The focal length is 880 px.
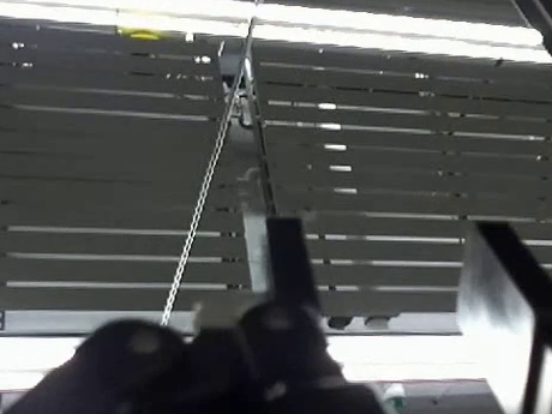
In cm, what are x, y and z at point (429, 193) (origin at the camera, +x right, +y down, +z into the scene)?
(73.3, -6.6, 428.7)

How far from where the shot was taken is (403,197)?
13.923ft

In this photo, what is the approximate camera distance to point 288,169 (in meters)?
4.143

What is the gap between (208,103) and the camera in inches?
160.63

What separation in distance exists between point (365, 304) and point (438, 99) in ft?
4.267

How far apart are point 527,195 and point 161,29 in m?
1.964

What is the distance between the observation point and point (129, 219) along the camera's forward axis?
3658 millimetres

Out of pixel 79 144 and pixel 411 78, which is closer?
pixel 79 144

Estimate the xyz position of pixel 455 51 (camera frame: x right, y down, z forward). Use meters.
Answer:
(0.920, -0.808, 4.572)

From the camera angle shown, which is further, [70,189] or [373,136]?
[373,136]

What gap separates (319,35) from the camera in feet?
14.206

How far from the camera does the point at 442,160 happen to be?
4414 millimetres

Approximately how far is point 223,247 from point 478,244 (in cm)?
364.4

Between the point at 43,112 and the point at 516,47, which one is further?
the point at 516,47

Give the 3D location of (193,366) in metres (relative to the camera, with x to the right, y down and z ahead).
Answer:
(-0.011, 0.021, 0.119)

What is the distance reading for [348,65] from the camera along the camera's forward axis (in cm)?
459.2

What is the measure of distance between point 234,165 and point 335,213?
1.695 ft

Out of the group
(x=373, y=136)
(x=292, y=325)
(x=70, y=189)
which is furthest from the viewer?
(x=373, y=136)

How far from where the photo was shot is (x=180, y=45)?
13.809 feet

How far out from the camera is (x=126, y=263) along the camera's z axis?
355.9cm

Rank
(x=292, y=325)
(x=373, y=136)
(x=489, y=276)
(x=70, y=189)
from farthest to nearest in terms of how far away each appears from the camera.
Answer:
(x=373, y=136)
(x=70, y=189)
(x=489, y=276)
(x=292, y=325)
